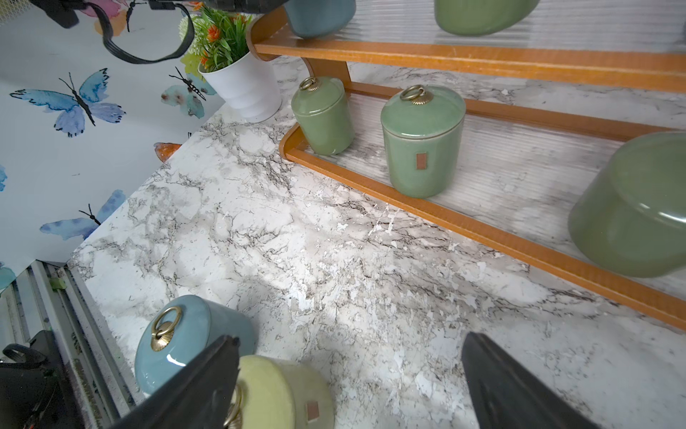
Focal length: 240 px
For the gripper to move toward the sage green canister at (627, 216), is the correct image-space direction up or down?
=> Up.
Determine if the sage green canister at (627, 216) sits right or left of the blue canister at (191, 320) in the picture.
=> Right.
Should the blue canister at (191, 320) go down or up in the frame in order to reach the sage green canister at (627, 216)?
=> Up.
